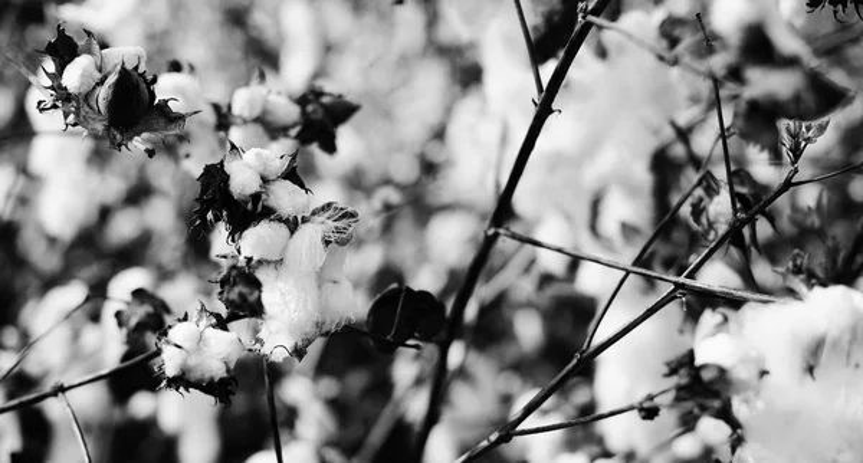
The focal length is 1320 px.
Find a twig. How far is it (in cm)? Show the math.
Location: (645, 272)
Edges: (495, 232), (783, 301)
Span in pixels = sqrt((783 - 495)^2 + (301 - 232)^2) = 296 px
Real span ≈ 14.0 cm
Depth = focal length * real span / span in pixels = 1320 * 14.0 / 296 = 62.4 cm
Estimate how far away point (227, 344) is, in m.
0.60
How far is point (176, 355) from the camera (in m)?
0.59
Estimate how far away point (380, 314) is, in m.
0.74
